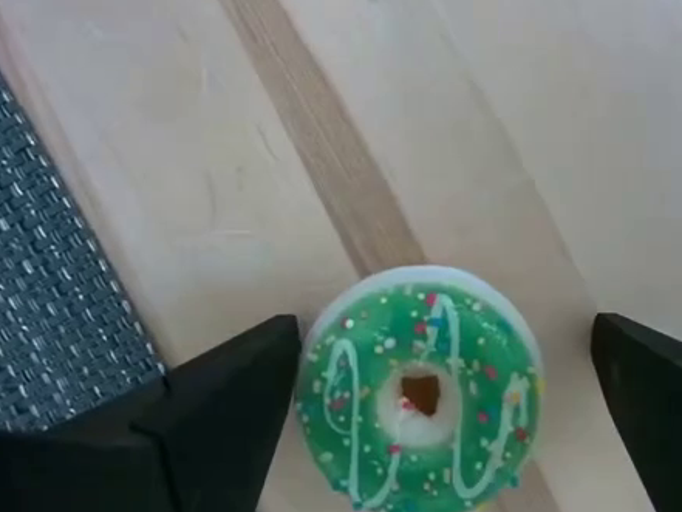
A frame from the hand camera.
- left-right and up-down from the gripper axis to the green donut at pixel 419,390: 0.007 meters left, then 0.001 meters down
- the green donut at pixel 419,390 distance to camera: 0.095 meters
